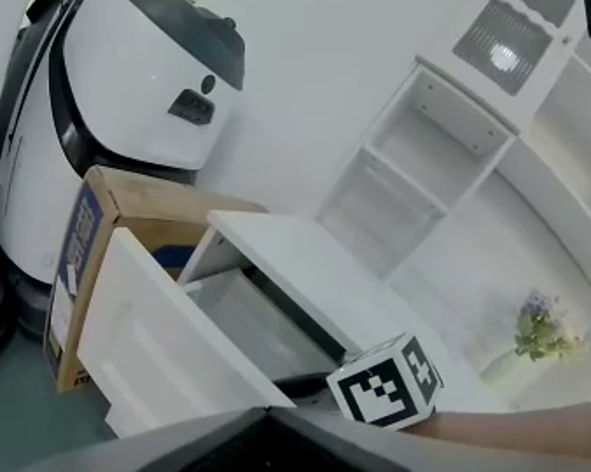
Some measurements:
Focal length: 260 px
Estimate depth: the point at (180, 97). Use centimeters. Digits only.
59.5
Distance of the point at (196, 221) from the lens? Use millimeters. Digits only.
503
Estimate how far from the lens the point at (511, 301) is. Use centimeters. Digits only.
73.0
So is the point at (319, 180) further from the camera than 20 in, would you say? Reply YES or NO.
YES
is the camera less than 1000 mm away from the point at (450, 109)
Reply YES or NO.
YES
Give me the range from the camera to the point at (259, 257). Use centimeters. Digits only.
33.5
